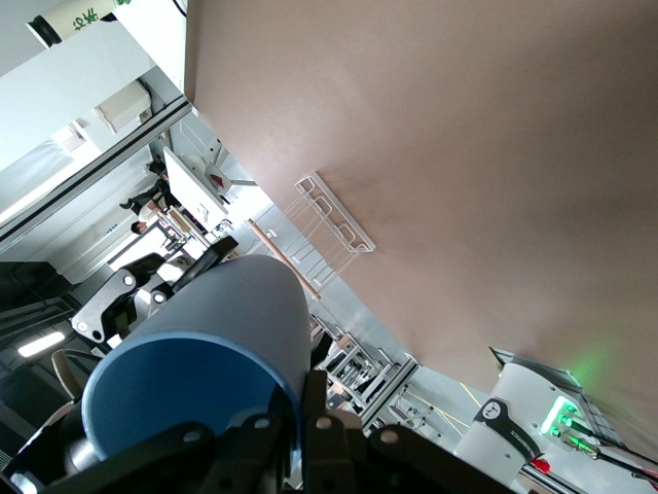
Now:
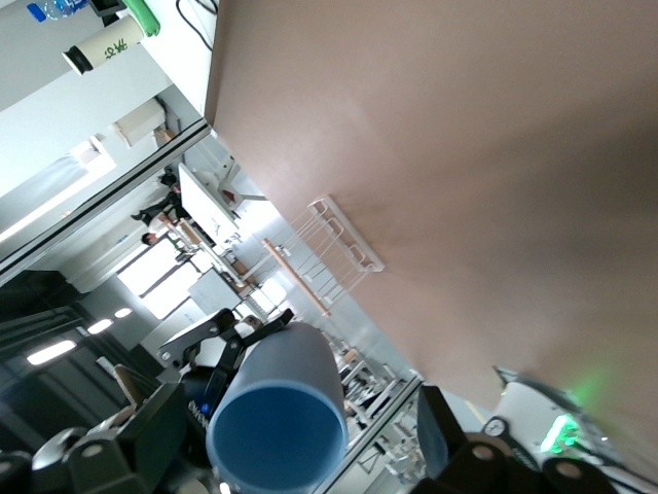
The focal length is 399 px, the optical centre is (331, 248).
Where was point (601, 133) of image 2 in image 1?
[616, 79]
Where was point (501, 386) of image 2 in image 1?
[498, 368]
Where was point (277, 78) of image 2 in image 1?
[255, 43]
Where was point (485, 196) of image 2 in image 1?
[482, 162]
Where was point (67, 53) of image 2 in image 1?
[31, 23]
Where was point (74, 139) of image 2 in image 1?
[54, 123]
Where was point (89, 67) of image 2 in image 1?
[58, 39]
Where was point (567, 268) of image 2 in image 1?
[570, 239]
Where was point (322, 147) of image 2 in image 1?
[306, 119]
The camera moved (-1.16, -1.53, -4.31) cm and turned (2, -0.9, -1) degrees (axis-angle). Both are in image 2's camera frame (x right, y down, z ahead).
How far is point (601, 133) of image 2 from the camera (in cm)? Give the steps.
Same point in image 1: (616, 79)
Lens distortion: small
Without the rotation = (616, 79) rotated by (-2, 0.9, 1) degrees = (624, 98)
Parallax in y = 98 - 133 = -35 px
Pixels from centre = 98 - 248 = -150 px
Depth = (focal length · move down - pixels from centre · move ahead) / parallax = (399 · (-1.53) - (-150) · (-4.31)) / (-35) = (-610.47 - 646.5) / (-35) = -1256.97 / (-35) = 35.9 cm
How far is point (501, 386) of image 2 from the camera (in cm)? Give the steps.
Same point in image 1: (498, 368)
Lens distortion: small
Without the rotation = (498, 368) rotated by (-2, 0.9, 1) degrees = (505, 387)
Parallax in x = 505 - 501 = 4 px, too small to triangulate
Depth ≈ 96.2 cm
